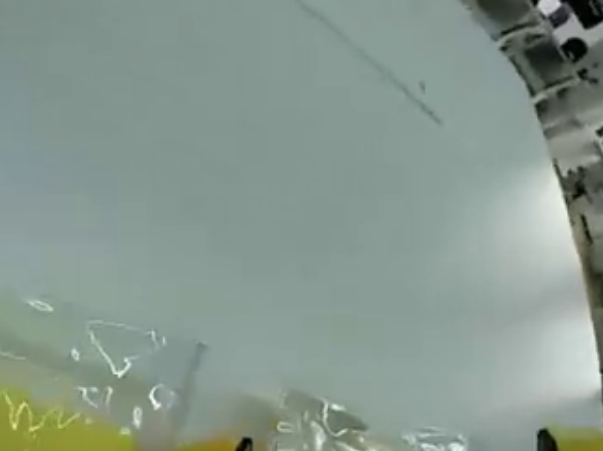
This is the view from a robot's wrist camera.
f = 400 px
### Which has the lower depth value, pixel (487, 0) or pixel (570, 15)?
pixel (487, 0)

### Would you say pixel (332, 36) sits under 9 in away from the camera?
nope

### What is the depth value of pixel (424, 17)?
~20.9 in

